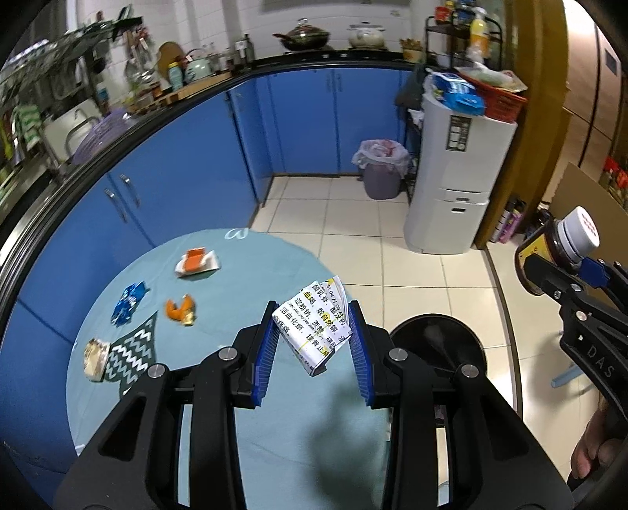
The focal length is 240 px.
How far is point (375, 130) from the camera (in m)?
1.281
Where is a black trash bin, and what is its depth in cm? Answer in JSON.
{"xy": [439, 339], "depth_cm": 46.7}
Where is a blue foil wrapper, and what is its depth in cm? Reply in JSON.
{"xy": [134, 293], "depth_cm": 32.3}
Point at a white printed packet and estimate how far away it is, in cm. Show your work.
Position in the image: (310, 321)
Edges: (300, 291), (338, 348)
Apparent size = √((338 − 300)² + (348 − 291)²) = 69 px
Actual size ≈ 3.1 cm
Distance = focal length × actual size ÷ apparent size = 240 × 3.1 ÷ 69 = 10.8 cm
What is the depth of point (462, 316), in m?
0.854
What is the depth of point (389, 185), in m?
1.313
